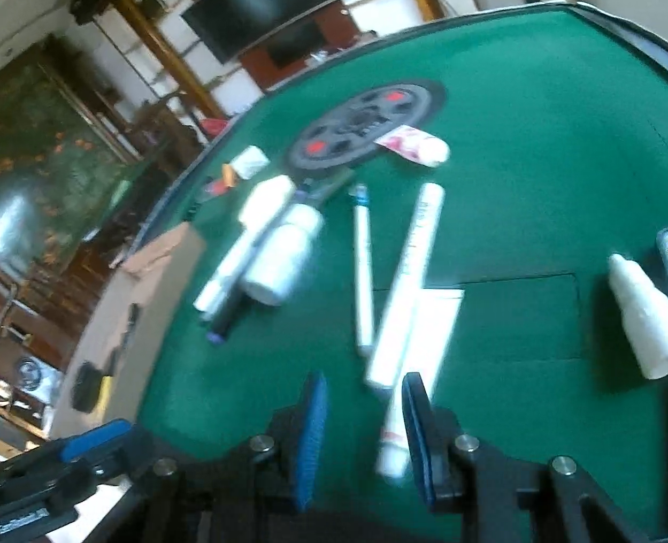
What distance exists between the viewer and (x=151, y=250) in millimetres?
401

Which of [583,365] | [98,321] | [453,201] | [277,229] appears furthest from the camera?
[98,321]

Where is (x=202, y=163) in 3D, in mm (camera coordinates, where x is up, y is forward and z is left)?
(247, 682, 301)

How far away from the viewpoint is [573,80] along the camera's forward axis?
9.14 inches

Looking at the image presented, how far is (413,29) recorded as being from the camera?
0.59 metres

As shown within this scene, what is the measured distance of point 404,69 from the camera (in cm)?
44.3

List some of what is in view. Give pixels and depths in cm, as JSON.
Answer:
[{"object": "white dropper bottle", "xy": [644, 322], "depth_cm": 8.4}, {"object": "white tube", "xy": [428, 341], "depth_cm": 15.3}]

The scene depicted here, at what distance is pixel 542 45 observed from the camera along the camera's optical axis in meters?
0.31

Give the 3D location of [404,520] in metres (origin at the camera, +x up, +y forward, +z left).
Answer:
(-0.110, 0.113, -0.029)

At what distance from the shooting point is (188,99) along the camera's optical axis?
8.649 feet

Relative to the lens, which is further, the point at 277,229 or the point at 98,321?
the point at 98,321

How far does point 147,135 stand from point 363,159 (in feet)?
11.90

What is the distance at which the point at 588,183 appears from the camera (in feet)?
0.53

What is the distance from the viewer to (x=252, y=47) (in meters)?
2.26

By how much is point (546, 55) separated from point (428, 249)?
0.35 metres

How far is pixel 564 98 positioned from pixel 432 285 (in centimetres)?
23.9

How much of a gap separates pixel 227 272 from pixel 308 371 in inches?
5.33

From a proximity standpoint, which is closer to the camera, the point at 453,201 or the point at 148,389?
the point at 453,201
